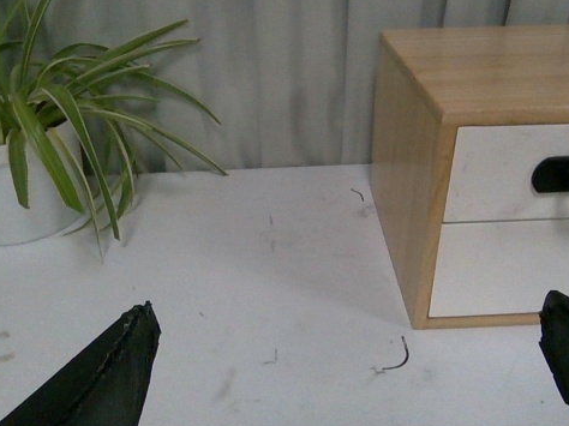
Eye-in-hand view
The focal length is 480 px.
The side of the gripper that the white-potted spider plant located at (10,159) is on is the left.
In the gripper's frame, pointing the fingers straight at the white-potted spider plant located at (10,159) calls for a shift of 25.0 cm to the left and 10.7 cm down.
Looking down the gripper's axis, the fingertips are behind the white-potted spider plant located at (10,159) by 29.2 cm.
